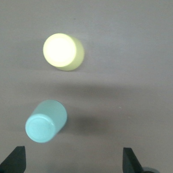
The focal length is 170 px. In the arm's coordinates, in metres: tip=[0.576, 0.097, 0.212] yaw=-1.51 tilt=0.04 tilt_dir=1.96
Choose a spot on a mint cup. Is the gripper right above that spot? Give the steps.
Mint cup: pixel (44, 123)
Where the gripper would land: (84, 105)
Gap right in the image ≈ -0.068 m
Gap up in the image ≈ -0.014 m
Image right, in the arm's axes = (cos(yaw), sin(yaw)) = (cos(-1.51), sin(-1.51)) = (0.061, -0.998)
Image up, in the arm's axes = (-sin(yaw), cos(yaw)) = (0.998, 0.061)
Move = gap right * image right + gap up * image up = -0.068 * (0.061, -0.998) + (-0.014) * (0.998, 0.061) = (-0.018, 0.067) m
New position = tip + move = (0.576, 0.097) + (-0.018, 0.067) = (0.558, 0.164) m
Distance to move = sqrt((-0.018)^2 + 0.067^2) = 0.069 m
Lined up (within 0.02 m)? 0.069 >= 0.02, so no
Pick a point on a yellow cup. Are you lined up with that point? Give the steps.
Yellow cup: pixel (62, 52)
Where the gripper would land: (84, 105)
Gap right in the image ≈ -0.032 m
Gap up in the image ≈ 0.109 m
Image right, in the arm's axes = (cos(yaw), sin(yaw)) = (cos(-1.51), sin(-1.51)) = (0.061, -0.998)
Image up, in the arm's axes = (-sin(yaw), cos(yaw)) = (0.998, 0.061)
Move = gap right * image right + gap up * image up = -0.032 * (0.061, -0.998) + 0.109 * (0.998, 0.061) = (0.107, 0.039) m
New position = tip + move = (0.576, 0.097) + (0.107, 0.039) = (0.683, 0.136) m
Distance to move = sqrt(0.107^2 + 0.039^2) = 0.114 m
Lined up (within 0.02 m)? 0.114 >= 0.02, so no
